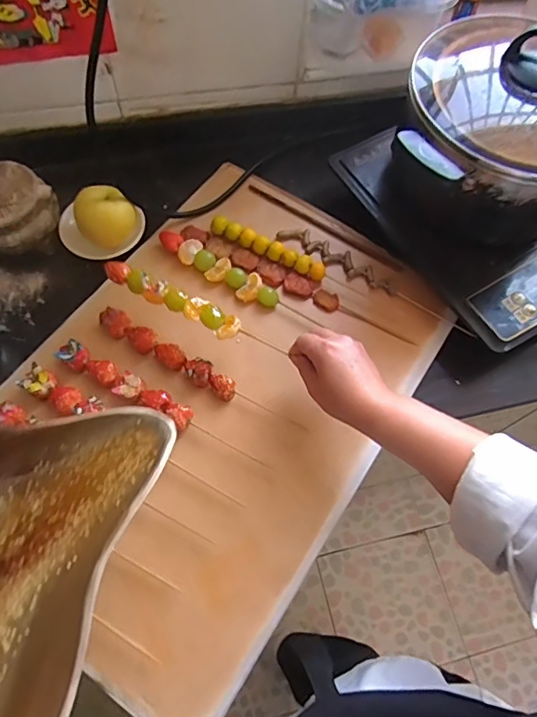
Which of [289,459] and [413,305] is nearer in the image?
[289,459]

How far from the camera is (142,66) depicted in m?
0.63

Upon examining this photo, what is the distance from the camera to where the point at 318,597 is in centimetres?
117.8

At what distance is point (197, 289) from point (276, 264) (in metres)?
0.11

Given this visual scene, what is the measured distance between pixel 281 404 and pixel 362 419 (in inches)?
5.39

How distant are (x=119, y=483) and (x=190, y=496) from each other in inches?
5.24

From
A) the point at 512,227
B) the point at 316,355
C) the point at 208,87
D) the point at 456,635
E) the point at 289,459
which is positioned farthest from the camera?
the point at 456,635

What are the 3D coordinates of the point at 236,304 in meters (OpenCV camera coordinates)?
(-0.041, -0.067, 0.618)

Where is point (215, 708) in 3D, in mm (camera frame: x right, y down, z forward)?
(-49, 320, 450)

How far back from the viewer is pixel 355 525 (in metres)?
1.24

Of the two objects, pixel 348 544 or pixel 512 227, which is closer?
pixel 512 227

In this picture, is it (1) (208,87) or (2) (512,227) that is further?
(1) (208,87)

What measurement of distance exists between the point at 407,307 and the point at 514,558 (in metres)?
0.33

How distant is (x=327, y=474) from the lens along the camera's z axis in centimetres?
53.0

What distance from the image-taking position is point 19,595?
1.226 feet

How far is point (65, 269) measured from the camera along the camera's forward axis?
62.5 cm

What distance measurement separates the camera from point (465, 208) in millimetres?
595

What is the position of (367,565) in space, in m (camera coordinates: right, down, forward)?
(0.243, 0.510, 1.212)

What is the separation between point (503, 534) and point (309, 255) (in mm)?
402

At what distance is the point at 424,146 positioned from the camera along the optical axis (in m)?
0.48

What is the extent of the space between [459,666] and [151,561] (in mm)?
977

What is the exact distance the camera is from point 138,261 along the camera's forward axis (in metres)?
0.63

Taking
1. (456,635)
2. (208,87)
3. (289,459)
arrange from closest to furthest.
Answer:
(289,459), (208,87), (456,635)
